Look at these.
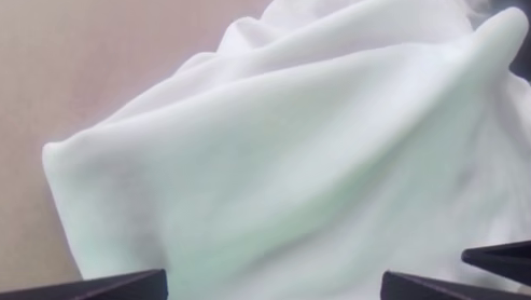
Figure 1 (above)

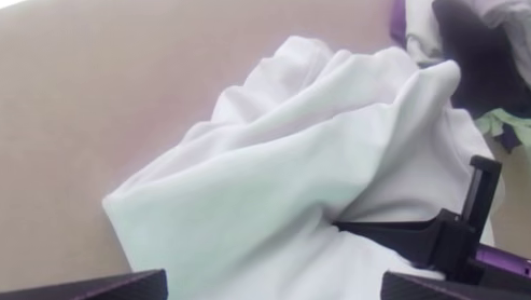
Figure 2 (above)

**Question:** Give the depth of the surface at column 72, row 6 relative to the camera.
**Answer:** Depth: 24.6 cm.

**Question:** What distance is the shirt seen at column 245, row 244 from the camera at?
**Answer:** Around 19.5 cm.

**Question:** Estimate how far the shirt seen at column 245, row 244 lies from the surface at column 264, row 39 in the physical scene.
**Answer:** Straight line: 20.0 cm.

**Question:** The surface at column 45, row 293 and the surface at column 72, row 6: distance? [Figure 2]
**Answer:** About 25.5 cm, straight-line.

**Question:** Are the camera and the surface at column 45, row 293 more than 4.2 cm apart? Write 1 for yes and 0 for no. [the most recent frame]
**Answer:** 1

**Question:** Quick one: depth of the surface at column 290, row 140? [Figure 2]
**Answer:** Close to 21.3 cm.

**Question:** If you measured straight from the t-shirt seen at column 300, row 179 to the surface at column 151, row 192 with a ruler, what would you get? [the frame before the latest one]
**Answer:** Somewhere around 5.2 cm.

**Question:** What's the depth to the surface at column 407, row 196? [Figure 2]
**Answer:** Around 24.7 cm.

